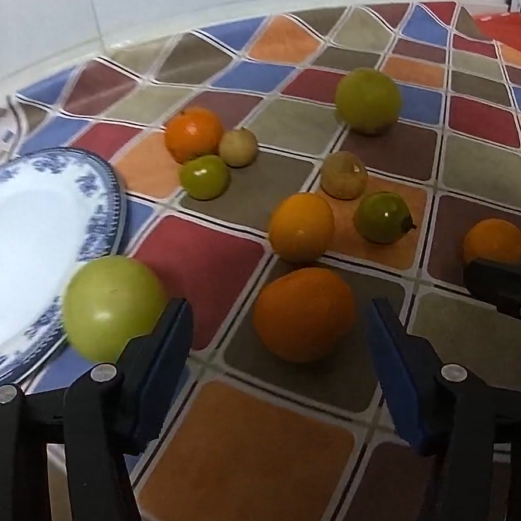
Which direction, left or right, should a viewer glance to move from the orange located at <303, 312> over to the big green fruit located at <115, 299> in this picture?
Left.
If the orange located at <303, 312> and the big green fruit located at <115, 299> were swept rightward together in the camera's view, which of the orange located at <303, 312> or the big green fruit located at <115, 299> would be at the back, liable to be bumped from behind?
The big green fruit.
